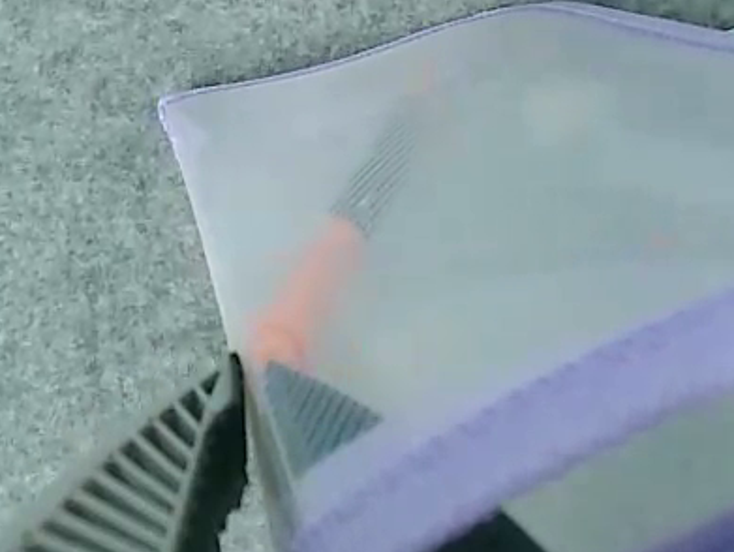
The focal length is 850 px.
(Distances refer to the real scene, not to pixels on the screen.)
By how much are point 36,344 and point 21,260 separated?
29mm

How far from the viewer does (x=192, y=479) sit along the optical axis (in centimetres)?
10.4

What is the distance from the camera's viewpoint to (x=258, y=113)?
260 millimetres

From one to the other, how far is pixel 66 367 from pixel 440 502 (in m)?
0.21

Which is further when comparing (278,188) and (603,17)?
(603,17)

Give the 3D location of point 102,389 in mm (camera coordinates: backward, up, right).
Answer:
(-271, -37, -85)

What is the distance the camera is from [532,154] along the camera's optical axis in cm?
23.2

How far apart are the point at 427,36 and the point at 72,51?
12.0cm

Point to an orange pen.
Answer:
(308, 290)

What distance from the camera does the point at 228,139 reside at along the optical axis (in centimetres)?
25.5

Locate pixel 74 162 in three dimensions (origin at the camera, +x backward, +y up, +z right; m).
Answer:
(-0.277, 0.038, -0.098)

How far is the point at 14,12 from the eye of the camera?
283 millimetres

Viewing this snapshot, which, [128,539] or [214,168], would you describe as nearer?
[128,539]

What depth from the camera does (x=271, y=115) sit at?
0.845 ft

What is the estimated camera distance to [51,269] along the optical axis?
0.27 metres

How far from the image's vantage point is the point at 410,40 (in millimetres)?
277

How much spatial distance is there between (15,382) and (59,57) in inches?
4.32
